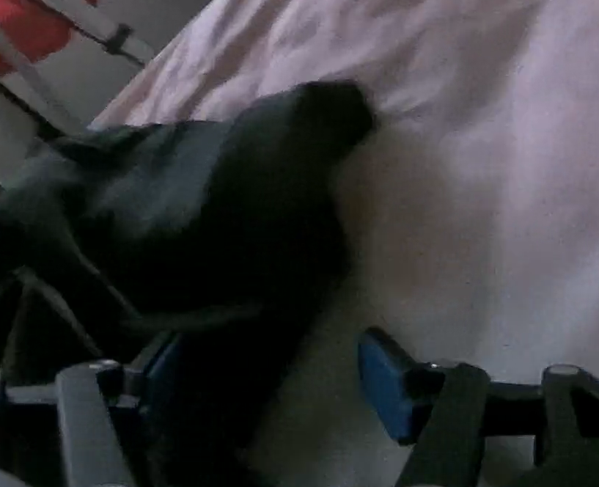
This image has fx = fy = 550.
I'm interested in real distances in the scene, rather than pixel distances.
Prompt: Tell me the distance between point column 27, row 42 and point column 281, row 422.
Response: 105.7 centimeters

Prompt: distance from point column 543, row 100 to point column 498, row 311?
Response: 7.1 centimeters

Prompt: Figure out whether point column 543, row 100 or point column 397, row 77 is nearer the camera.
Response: point column 543, row 100

